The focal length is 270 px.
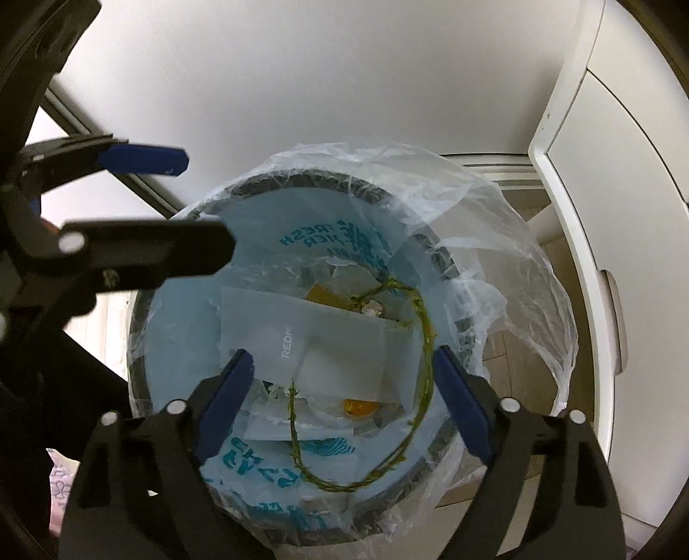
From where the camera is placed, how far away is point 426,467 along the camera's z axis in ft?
0.370

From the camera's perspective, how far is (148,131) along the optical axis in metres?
0.258

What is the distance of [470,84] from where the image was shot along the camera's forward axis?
10.43 inches

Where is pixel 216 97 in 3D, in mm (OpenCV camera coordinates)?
(-167, -245, 249)

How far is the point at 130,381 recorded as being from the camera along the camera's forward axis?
0.464 ft

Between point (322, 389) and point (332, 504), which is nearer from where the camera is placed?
point (332, 504)

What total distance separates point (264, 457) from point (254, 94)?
41.1cm

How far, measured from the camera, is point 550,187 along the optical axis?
193 mm

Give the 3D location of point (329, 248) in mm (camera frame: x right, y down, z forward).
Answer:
(-14, -34, 246)

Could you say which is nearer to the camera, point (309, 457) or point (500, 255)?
point (500, 255)

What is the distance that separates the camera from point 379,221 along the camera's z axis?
0.174 m

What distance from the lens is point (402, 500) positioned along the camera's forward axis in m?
0.106

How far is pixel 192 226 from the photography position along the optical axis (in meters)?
0.063

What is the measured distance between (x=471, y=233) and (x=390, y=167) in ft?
0.214

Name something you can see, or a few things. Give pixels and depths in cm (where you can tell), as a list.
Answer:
- green vine (428, 346)
- lined bin (495, 275): 14.9 cm

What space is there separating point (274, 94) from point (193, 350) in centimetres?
32.0

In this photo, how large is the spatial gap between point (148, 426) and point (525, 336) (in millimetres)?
237
